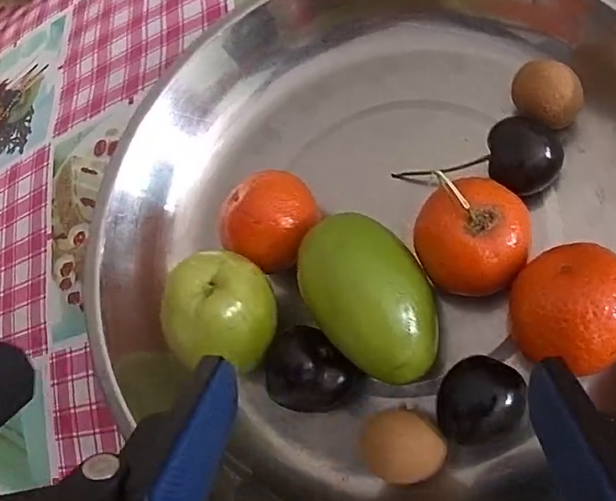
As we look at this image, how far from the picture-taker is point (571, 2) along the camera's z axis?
0.15m

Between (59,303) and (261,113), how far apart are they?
0.13 meters

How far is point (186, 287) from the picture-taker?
0.477ft

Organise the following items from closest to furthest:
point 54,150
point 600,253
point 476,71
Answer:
point 600,253 < point 476,71 < point 54,150

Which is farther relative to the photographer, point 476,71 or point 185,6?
point 185,6

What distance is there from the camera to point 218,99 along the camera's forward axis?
0.21m

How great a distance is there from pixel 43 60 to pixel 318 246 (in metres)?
0.27

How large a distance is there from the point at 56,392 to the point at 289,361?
0.433 feet

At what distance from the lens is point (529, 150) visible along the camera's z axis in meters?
0.15

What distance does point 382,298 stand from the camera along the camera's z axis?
0.466ft

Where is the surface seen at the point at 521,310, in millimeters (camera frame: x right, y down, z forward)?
(58, 17, 132)

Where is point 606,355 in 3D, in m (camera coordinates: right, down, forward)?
(0.078, 0.029, 0.118)

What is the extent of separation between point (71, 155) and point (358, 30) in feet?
0.54

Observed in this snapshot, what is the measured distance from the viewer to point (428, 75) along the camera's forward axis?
0.637ft

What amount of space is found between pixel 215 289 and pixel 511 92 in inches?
4.82

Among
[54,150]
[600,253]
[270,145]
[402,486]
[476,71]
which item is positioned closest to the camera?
[600,253]

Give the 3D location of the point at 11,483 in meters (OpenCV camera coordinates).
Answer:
(-0.153, 0.116, 0.209)

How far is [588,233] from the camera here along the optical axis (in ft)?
0.51

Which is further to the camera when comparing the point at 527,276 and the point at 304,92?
the point at 304,92

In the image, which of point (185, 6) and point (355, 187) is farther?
point (185, 6)

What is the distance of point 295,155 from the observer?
0.20 meters

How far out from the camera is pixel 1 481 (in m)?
0.21

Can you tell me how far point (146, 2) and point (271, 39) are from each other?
0.13 meters
